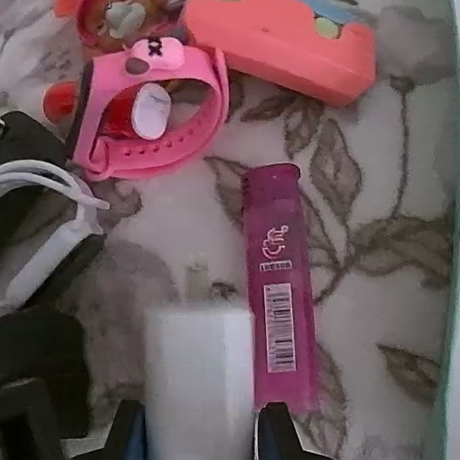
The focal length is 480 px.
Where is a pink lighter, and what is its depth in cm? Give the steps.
Pixel: (277, 254)
Endpoints: (248, 291), (310, 287)
Size in the image = √((310 - 248)² + (291 - 287)²) = 62 px
Actual size ≈ 1.9 cm
Depth = focal length × actual size / size in the image = 480 × 1.9 / 62 = 14.7 cm
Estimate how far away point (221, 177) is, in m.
0.171
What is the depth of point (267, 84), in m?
0.176
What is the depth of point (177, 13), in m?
0.171
